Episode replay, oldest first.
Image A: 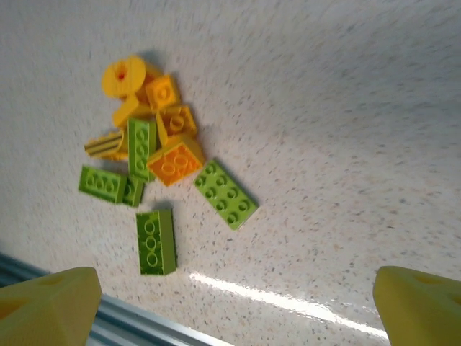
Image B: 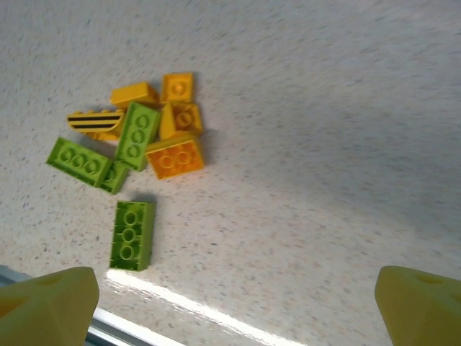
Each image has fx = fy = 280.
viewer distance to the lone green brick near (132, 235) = 27.3 centimetres
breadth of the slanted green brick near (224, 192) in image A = 3.3 centimetres
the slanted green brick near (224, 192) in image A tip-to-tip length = 6.3 centimetres
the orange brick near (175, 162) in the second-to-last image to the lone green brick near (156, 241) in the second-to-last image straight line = 8.3 centimetres
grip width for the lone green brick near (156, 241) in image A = 3.7 centimetres
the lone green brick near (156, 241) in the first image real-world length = 6.3 centimetres
